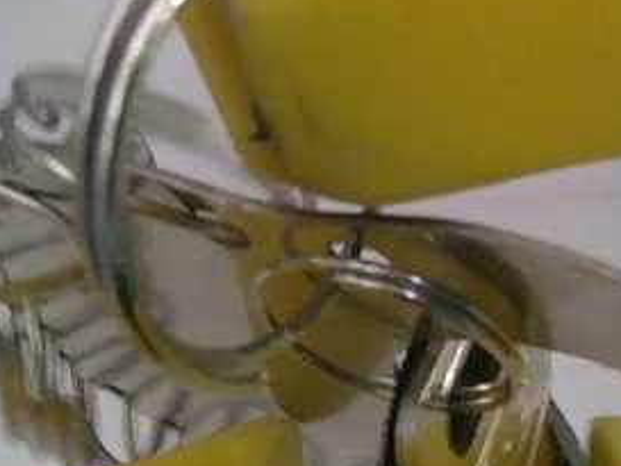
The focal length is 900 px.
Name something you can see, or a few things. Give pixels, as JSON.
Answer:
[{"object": "thin metal keyring", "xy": [94, 155]}]

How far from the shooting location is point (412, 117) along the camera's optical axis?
1.66 inches

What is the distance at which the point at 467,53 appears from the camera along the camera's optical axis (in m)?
0.04

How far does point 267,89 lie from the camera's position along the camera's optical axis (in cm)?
4.0

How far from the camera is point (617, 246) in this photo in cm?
31.6

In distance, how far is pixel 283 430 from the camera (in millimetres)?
90

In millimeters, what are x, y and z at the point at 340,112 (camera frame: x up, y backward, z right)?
(6, -41, 1)

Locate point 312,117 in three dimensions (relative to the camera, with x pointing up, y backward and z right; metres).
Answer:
(0.005, -0.041, 0.000)

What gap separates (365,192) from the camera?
45mm

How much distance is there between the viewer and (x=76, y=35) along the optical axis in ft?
1.68

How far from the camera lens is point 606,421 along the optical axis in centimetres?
8.6
